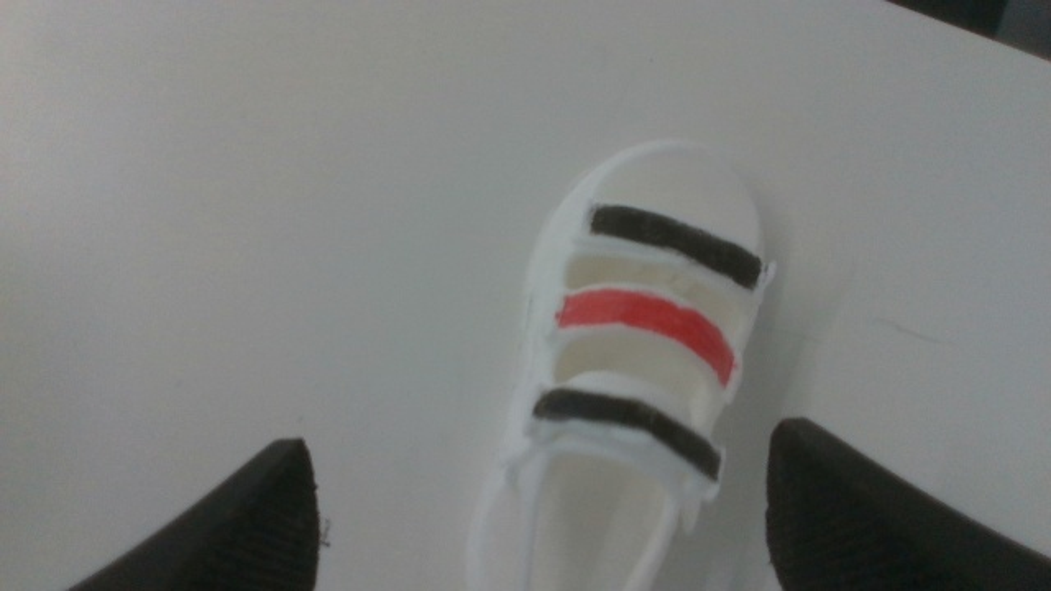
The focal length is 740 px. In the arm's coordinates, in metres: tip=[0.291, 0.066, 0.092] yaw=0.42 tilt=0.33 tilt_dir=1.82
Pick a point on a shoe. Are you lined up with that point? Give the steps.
Shoe: pixel (633, 347)
Where the gripper would land: (538, 444)
Error right in the picture ≈ 0.021 m
Error up in the picture ≈ 0.019 m
Picture right, in the arm's axes = (cos(yaw), sin(yaw)) = (cos(0.42), sin(0.42)) = (0.913, 0.408)
Picture up, in the arm's axes = (-sin(yaw), cos(yaw)) = (-0.408, 0.913)
Move = error right · picture right + error up · picture up = 0.021 · (0.913, 0.408) + 0.019 · (-0.408, 0.913) = (0.011, 0.026) m
Goal = tip + move = (0.291, 0.066) + (0.011, 0.026) = (0.302, 0.092) m
Distance to move = √(0.011² + 0.026²) = 0.028 m
Lined up (within 0.02 m)? 0.028 ≥ 0.02, so no
